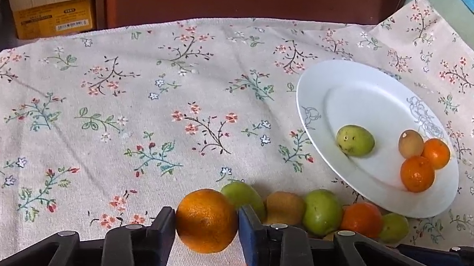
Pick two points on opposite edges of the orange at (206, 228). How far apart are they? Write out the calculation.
Real size: about 3.2 cm
Endpoints: (205, 188), (207, 253)
Apparent size = sqrt((207 - 205)^2 + (253 - 188)^2) = 65 px
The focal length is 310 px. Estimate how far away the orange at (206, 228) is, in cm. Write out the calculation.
Distance from the camera = focal length * real size / apparent size = 310 * 3.2 / 65 = 15.3 cm
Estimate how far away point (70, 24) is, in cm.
43.4
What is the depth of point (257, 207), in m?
0.194
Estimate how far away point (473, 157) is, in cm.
29.6
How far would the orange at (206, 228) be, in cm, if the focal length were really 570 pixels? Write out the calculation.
Distance from the camera = focal length * real size / apparent size = 570 * 3.2 / 65 = 28.1 cm
